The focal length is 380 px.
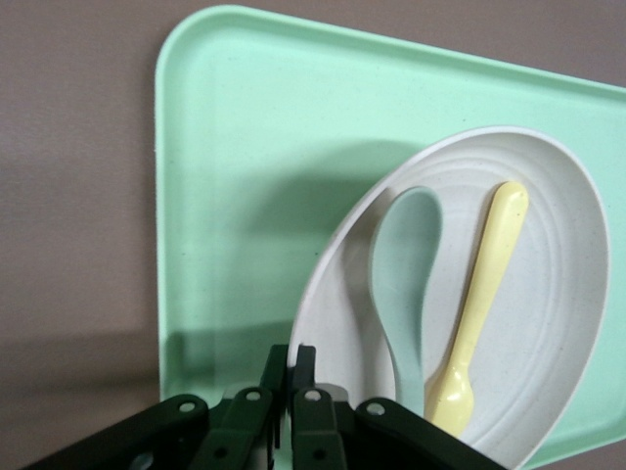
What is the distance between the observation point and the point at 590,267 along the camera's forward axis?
0.657ft

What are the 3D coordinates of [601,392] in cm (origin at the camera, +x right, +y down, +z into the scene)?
(22.7, 12.2, 29.9)

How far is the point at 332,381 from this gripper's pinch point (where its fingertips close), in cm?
2.4

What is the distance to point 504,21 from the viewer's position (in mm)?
218

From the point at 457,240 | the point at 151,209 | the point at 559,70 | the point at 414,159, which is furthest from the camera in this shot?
the point at 559,70

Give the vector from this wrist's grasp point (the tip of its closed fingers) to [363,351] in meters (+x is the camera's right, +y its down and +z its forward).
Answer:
(0.033, -0.008, 0.020)

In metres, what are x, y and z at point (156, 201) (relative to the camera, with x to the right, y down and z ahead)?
(-0.064, -0.015, 0.152)

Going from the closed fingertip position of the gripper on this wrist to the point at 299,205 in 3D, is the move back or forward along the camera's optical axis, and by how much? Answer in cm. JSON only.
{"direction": "forward", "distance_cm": 2.2}

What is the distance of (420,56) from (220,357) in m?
0.181

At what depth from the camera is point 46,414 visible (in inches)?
6.34

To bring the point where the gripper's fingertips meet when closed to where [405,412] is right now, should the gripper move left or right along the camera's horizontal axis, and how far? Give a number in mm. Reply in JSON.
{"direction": "right", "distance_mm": 37}

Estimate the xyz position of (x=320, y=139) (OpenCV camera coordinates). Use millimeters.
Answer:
(2, -48, 185)

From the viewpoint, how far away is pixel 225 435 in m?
0.095

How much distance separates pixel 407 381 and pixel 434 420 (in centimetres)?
3.7

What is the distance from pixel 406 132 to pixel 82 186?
0.155 meters

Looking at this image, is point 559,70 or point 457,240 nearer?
point 457,240

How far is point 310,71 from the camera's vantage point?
17.7 centimetres

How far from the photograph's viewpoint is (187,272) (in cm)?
17.2

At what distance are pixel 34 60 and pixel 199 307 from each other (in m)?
0.117

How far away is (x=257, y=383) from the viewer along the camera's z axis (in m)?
0.191

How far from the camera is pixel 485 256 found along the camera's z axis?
0.648ft

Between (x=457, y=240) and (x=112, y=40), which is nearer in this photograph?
(x=112, y=40)

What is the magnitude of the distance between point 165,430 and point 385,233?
0.107 meters

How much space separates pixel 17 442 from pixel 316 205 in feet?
0.541

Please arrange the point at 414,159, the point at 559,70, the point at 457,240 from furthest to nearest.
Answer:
the point at 559,70 → the point at 457,240 → the point at 414,159

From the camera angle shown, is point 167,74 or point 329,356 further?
point 329,356

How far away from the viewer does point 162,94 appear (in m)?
0.149
